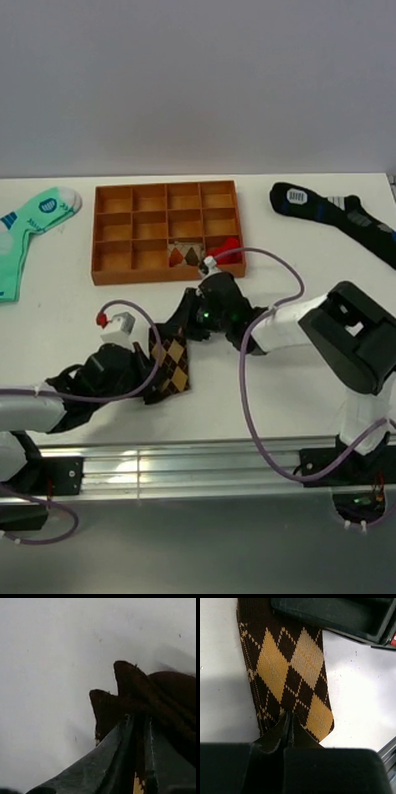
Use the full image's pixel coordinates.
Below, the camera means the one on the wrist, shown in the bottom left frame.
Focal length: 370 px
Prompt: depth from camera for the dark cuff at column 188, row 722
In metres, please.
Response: 0.140

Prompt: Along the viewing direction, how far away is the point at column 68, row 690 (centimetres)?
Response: 24.4

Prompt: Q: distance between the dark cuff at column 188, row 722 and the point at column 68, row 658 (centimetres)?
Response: 11.4

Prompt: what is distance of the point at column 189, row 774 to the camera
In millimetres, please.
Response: 85

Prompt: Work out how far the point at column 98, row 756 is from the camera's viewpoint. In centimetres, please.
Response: 10.1

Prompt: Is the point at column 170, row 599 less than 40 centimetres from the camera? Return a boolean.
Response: true

